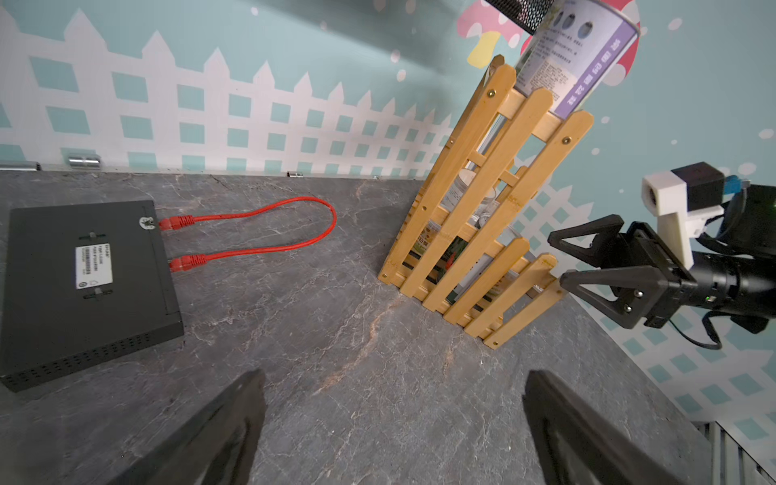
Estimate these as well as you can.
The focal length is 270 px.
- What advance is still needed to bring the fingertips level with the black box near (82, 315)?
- Around 10.4cm to go.
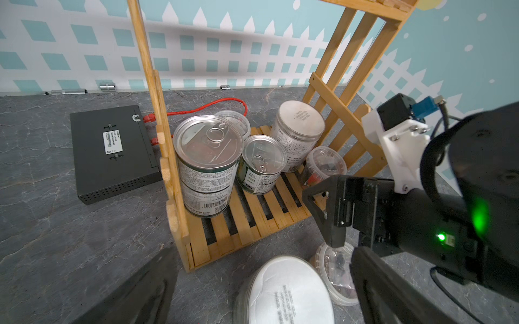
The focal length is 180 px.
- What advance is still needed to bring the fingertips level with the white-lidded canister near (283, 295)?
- Around 3.3cm to go.
